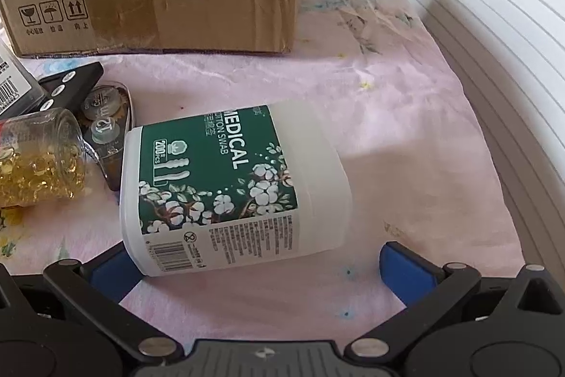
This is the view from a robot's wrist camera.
Prompt: I need the width of the green label. Use centimetres.
Response: 5.4 cm

